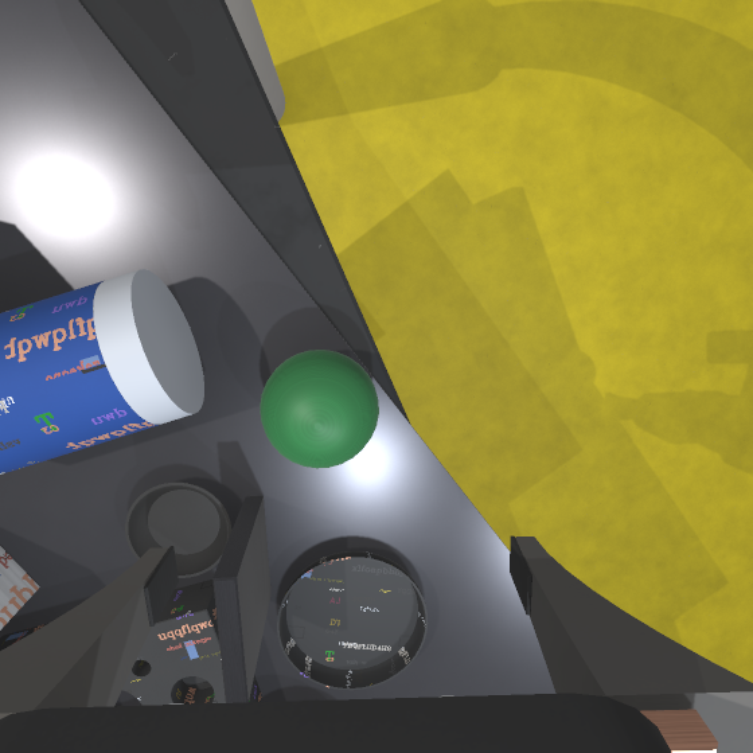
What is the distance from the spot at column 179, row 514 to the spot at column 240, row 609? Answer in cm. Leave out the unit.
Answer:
8.4
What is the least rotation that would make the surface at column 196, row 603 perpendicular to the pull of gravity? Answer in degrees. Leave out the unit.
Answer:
90
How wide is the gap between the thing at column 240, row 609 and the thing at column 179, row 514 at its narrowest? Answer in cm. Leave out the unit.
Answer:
0.6
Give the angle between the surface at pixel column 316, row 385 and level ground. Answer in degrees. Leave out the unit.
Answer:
37
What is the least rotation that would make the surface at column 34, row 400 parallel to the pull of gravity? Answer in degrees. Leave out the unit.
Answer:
84
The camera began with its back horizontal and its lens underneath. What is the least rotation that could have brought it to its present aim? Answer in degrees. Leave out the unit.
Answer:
13
